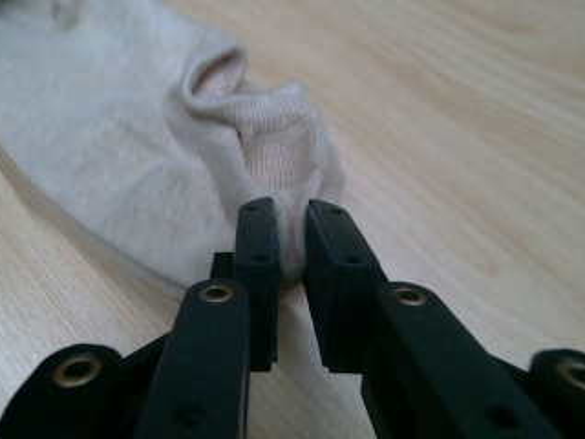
| farther one between pixel (227, 150) and pixel (253, 233) | Pixel (227, 150) |
| Distance (pixel (501, 127), pixel (253, 233)) | 130 mm |
| sensor-to-pixel (143, 271) distance | 100 mm |
